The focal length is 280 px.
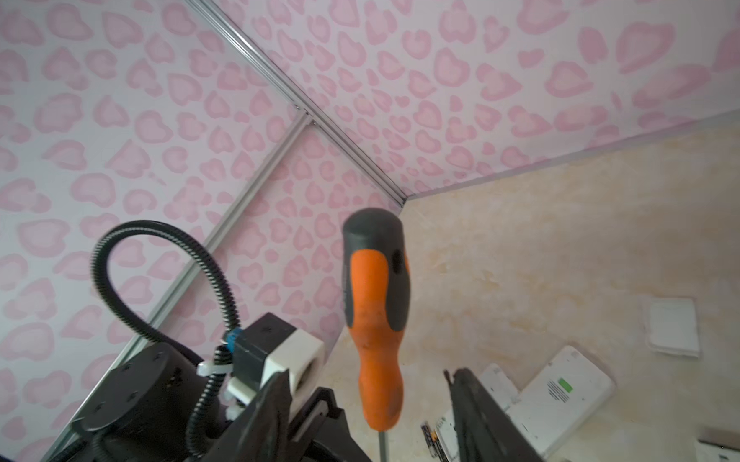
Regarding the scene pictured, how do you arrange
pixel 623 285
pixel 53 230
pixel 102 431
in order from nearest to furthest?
pixel 102 431 < pixel 623 285 < pixel 53 230

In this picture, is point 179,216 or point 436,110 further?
point 179,216

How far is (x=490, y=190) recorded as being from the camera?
0.630 meters

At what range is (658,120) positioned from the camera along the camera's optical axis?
42.9 centimetres

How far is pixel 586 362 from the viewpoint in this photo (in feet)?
1.046

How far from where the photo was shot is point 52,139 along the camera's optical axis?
0.551 metres

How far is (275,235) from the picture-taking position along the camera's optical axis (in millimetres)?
768

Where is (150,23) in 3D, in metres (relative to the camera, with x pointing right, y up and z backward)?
(-0.507, 0.450, -0.637)

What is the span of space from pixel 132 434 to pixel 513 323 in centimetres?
44.0

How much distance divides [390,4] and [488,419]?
59.3cm

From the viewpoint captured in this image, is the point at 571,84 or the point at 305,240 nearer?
the point at 571,84

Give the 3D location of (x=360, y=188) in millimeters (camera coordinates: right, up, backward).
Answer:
(-31, 129, -909)

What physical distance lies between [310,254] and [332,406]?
0.609 m

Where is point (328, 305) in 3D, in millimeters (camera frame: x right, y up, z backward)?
(-124, -206, -836)

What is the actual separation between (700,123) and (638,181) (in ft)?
0.349

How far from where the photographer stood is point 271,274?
759 mm

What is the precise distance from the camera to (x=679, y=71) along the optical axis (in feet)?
1.228

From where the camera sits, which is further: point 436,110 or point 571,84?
point 436,110

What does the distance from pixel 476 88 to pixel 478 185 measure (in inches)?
8.52

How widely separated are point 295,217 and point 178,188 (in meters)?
0.285

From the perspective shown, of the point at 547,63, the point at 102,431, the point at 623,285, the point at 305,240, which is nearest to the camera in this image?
the point at 102,431

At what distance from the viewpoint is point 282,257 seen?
773 millimetres

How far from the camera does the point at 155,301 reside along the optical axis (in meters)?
0.625
